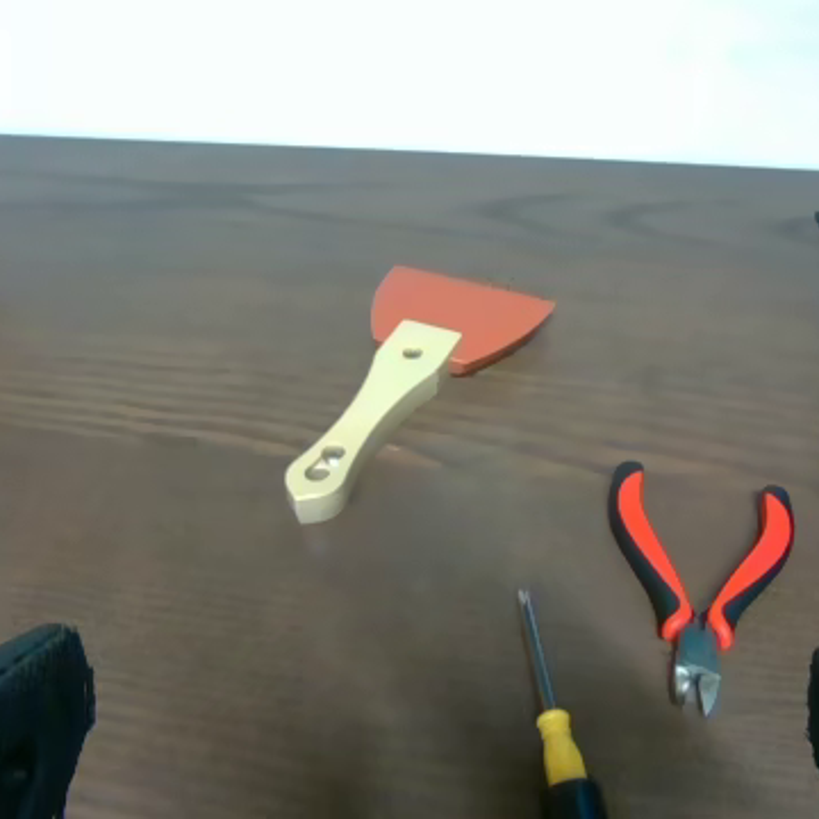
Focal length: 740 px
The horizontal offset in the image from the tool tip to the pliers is 0.085 m right.
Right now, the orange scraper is 0.303 m from the gripper tips.
